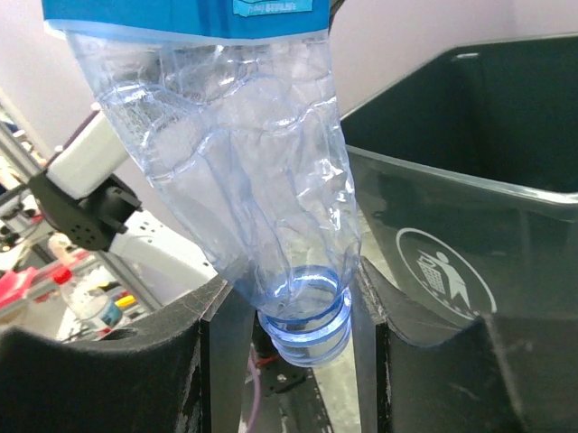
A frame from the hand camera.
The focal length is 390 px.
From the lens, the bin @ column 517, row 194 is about 24.0 cm away.
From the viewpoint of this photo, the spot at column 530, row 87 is 46.0 cm away.
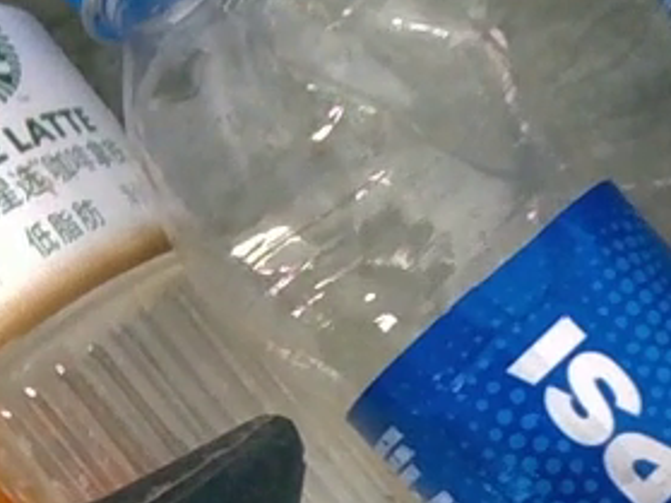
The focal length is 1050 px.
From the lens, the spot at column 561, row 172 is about 19.2 cm away.
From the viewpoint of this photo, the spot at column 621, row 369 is 14.2 cm away.
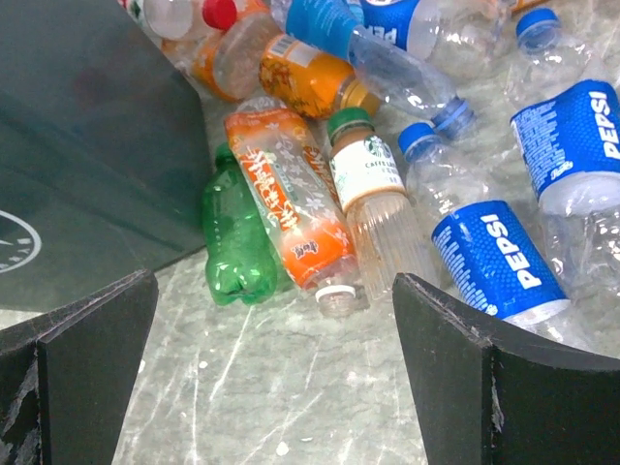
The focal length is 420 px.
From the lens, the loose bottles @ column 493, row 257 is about 26.7 cm away.
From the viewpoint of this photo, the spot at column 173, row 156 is 38.1 cm away.
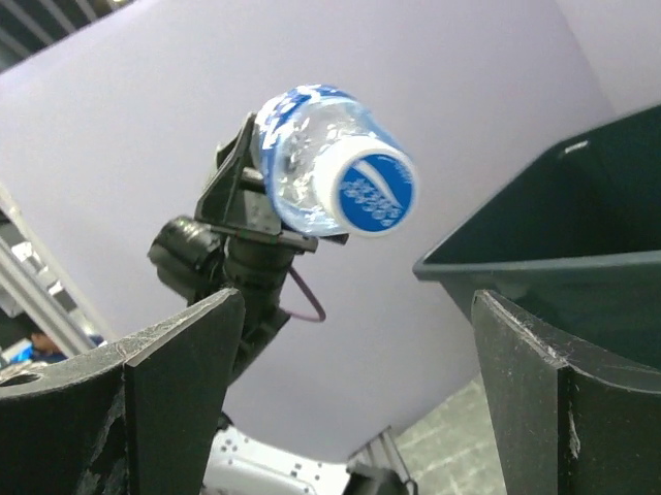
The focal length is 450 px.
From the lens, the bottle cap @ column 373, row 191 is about 13.3 cm away.
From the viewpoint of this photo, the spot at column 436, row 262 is 42.9 cm away.
